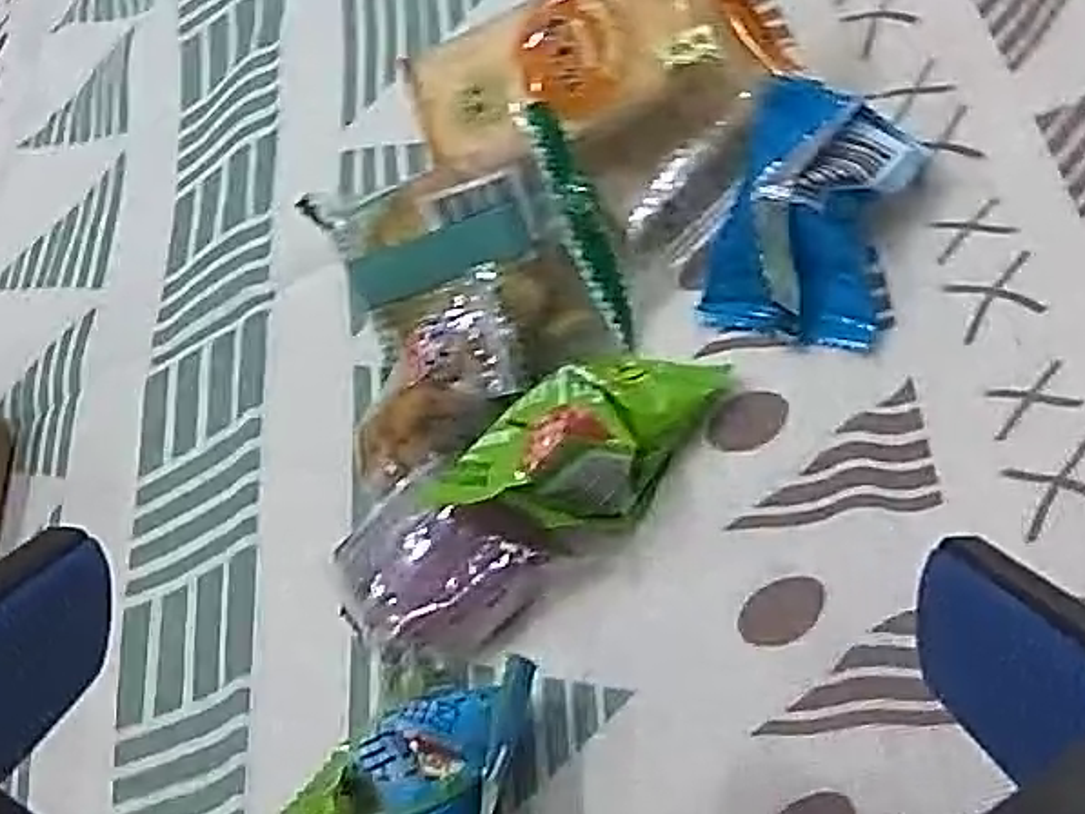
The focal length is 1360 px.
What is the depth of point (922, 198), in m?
0.29
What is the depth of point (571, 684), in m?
0.27
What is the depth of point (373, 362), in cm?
36.7
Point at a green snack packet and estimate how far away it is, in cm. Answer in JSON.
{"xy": [584, 446], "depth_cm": 27.7}
